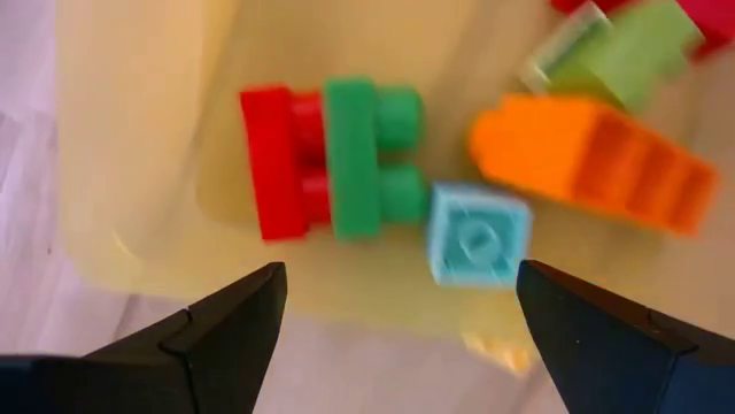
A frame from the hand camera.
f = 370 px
The small light-blue block seen at [480, 219], when compared with the yellow bin seen at [162, 56] in the photo, sits on the right.
In the image, the orange long block seen at [559, 147] is, relative to the yellow bin seen at [162, 56], on the right.
In distance from the camera, the yellow bin seen at [162, 56] compared with the orange long block seen at [559, 147] is farther.
The way the small light-blue block seen at [480, 219] must go, vertically in the frame, to land at the yellow bin seen at [162, 56] is up.
Sliding the orange long block seen at [559, 147] over to the small light-blue block seen at [480, 219] would move it in the image in this vertical direction: down.
